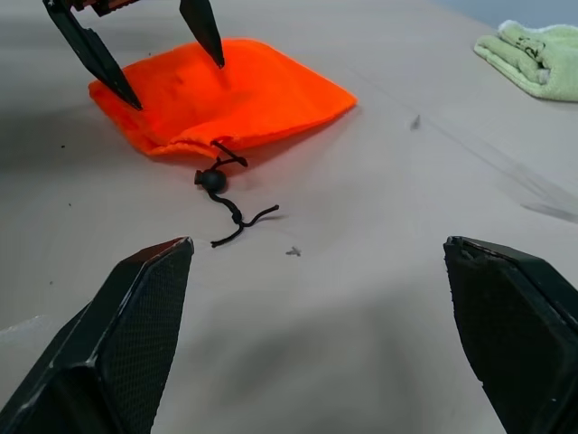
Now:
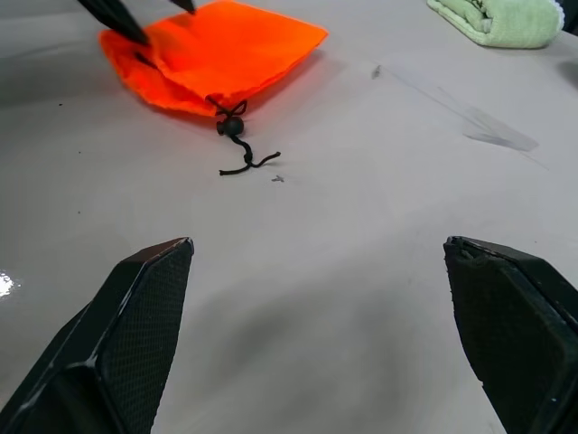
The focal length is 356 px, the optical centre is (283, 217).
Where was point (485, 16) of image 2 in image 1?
[541, 66]
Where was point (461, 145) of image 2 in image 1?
[514, 218]
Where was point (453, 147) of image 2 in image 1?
[505, 221]
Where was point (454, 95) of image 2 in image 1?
[505, 155]
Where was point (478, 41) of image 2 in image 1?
[531, 92]
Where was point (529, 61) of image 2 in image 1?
out of view
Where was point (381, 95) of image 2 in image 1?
[419, 151]
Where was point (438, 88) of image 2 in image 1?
[486, 145]
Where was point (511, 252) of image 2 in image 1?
on the gripper
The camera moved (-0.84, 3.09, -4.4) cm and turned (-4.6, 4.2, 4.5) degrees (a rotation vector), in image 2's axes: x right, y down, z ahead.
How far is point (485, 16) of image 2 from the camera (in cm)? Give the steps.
Same point in image 1: (541, 66)
Lens distortion: small
With the camera's turn undone = (541, 66) rotated by (4.6, -4.2, -4.5) degrees = (499, 20)
Parallax in x = 499 - 485 = 14 px
Pixels from centre = 499 - 283 = 216 px
Depth = (focal length * move right - pixels from centre * move ahead) / parallax = (356 * (-0.84) - 216 * (-4.4)) / 14 = (-299.04 - (-950.4)) / 14 = 651.36 / 14 = 46.5 cm
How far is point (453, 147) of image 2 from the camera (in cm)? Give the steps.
Same point in image 1: (505, 221)
Lens distortion: small
With the camera's turn undone = (505, 221) rotated by (4.6, -4.2, -4.5) degrees = (470, 177)
Parallax in y = 177 - 147 = 30 px
Pixels from centre = 177 - 217 = -40 px
Depth = (focal length * move down - pixels from centre * move ahead) / parallax = (356 * 3.09 - (-40) * (-4.4)) / 30 = (1100.04 - 176) / 30 = 924.04 / 30 = 30.8 cm
